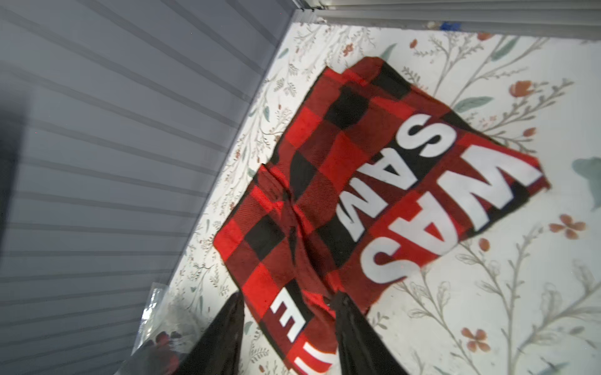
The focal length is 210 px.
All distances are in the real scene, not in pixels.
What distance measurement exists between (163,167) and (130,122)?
0.296 ft

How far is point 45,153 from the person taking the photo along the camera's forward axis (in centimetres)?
31.2

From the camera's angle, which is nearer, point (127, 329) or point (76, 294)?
point (76, 294)

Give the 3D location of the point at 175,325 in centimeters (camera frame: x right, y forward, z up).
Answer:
(-22.0, 39.9, -25.0)

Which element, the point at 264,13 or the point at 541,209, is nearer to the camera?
the point at 541,209

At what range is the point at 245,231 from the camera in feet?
0.853

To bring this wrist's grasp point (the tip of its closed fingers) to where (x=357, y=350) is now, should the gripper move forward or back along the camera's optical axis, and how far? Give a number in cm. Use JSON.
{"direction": "back", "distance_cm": 3.5}

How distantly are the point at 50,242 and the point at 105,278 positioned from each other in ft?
0.424

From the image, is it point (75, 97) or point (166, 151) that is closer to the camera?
point (75, 97)

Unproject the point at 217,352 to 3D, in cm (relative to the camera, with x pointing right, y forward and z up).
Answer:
(-2.4, 7.0, -5.2)

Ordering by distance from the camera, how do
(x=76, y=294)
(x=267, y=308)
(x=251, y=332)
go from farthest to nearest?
(x=76, y=294), (x=251, y=332), (x=267, y=308)

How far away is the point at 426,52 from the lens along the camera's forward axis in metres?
0.199

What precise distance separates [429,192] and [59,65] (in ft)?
1.487

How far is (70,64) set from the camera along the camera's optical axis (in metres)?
0.284

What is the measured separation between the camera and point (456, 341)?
14.5 centimetres

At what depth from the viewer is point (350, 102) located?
206 millimetres

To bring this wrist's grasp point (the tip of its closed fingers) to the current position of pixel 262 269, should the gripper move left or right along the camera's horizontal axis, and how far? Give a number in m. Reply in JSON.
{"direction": "left", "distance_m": 0.033}

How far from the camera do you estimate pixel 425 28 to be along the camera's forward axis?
0.229 meters

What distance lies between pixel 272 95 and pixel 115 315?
61.1cm

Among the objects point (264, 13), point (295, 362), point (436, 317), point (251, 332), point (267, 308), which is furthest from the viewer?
point (264, 13)

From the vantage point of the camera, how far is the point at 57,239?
37.2 centimetres

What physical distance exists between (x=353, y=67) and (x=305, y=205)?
15.6 centimetres

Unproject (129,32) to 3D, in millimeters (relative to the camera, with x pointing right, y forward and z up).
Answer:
(-230, 300, 201)

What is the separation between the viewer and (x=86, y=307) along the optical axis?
0.462 meters

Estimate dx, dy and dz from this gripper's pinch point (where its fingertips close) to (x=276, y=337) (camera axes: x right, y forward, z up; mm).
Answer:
(-15, 110, -89)

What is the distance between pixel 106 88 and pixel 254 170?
0.803 ft

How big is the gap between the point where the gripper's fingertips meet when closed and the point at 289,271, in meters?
0.121
